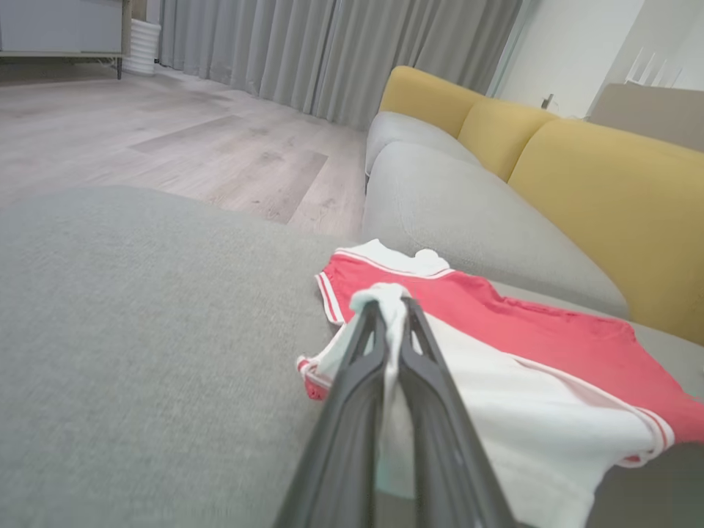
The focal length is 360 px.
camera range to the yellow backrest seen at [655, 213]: 30 inches
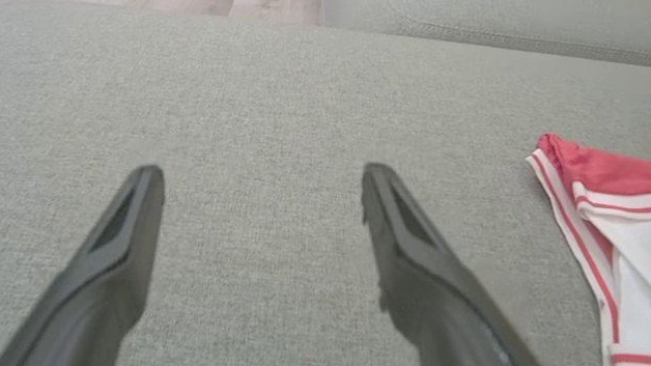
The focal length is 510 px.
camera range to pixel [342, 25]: 33 inches
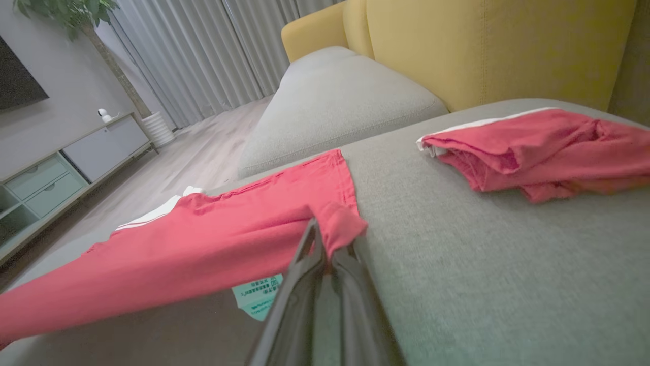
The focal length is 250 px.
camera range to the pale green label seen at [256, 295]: 5 inches
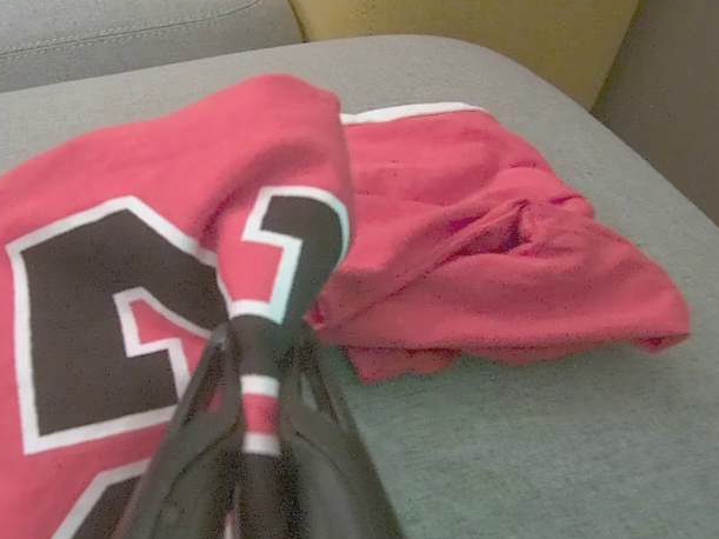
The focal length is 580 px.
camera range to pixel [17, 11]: 18 inches
